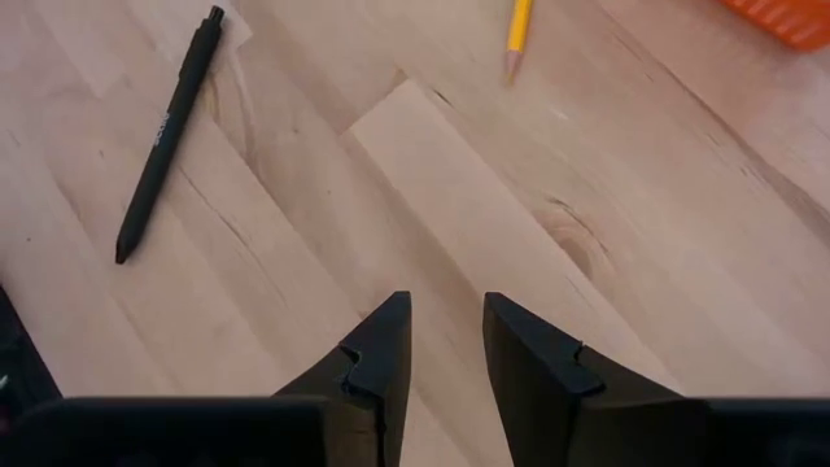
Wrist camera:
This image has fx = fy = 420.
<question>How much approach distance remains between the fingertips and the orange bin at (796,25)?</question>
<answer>The orange bin: 3.9 inches.</answer>
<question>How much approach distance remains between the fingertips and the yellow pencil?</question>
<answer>The yellow pencil: 4.9 inches.</answer>
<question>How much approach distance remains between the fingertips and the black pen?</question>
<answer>The black pen: 6.0 inches.</answer>
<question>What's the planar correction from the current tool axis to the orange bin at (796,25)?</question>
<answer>The alignment correction needed for the orange bin at (796,25) in the tool frame is 5.9 inches to the right and 3.0 inches up.</answer>
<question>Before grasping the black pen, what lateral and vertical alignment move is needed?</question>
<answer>Correction is 4.7 inches to the left and 3.1 inches up.</answer>
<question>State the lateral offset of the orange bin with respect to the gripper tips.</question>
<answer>5.9 inches to the right, roughly.</answer>
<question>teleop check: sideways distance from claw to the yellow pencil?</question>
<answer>That's 1.5 inches to the right.</answer>
